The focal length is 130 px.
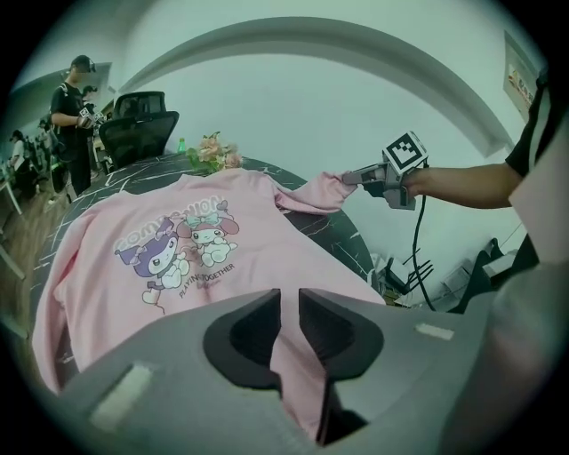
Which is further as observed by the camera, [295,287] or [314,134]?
[314,134]

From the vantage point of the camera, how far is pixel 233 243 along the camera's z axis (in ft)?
0.648

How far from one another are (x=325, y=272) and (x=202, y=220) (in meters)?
0.221

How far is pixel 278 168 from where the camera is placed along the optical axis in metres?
0.544

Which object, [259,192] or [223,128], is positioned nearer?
[259,192]

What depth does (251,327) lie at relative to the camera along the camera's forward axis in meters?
0.069

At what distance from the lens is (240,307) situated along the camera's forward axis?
0.243 feet

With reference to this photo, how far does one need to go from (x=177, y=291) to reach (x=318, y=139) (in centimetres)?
82.3

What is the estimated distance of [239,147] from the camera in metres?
0.856

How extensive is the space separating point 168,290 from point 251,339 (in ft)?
0.408

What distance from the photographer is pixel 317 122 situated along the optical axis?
0.612m

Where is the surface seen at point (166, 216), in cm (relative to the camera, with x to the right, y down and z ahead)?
(-21.3, -1.3, 19.2)

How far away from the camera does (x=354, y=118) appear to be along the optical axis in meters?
0.538

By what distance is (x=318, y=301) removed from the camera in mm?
84

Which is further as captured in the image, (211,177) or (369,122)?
(369,122)

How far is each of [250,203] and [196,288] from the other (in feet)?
0.622

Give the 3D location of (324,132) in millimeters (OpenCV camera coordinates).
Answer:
(200, -492, 631)
